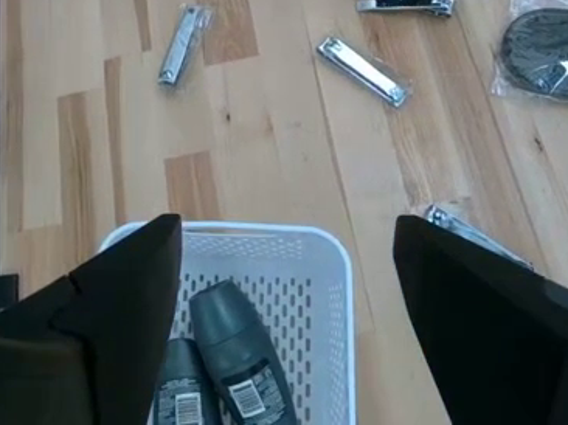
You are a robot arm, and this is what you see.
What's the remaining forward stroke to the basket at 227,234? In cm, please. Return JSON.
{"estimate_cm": 18.1}
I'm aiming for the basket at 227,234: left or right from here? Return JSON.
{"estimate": "left"}
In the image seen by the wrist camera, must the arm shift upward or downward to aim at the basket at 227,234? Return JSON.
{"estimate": "down"}
